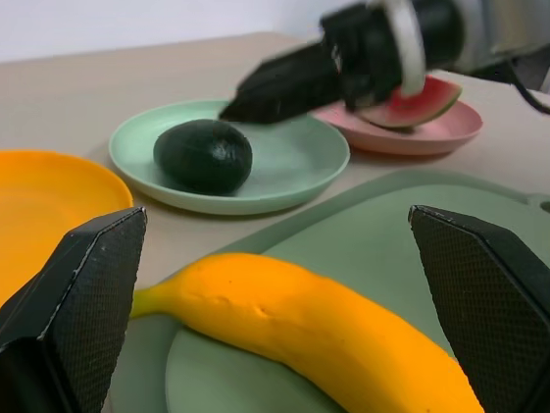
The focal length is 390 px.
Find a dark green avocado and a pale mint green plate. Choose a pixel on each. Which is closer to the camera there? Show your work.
Dark green avocado: pixel (203, 155), depth ~ 25.1 cm
Pale mint green plate: pixel (304, 161), depth ~ 31.7 cm
Comparison: 25.1 < 31.7
Closer: dark green avocado
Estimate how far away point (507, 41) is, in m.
0.209
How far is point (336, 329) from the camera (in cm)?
13.7
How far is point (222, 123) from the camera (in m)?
0.271
